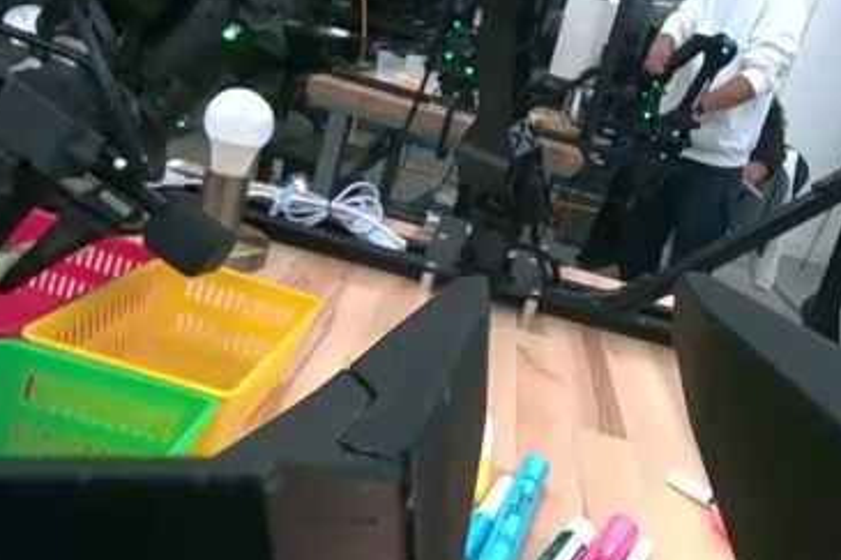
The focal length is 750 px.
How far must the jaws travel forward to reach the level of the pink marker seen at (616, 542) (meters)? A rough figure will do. Approximately 0.22 m.
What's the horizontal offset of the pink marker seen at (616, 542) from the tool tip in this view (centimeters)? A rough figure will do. For the pink marker seen at (616, 542): 4 cm to the right.
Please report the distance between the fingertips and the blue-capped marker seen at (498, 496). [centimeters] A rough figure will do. Estimated at 37 cm.
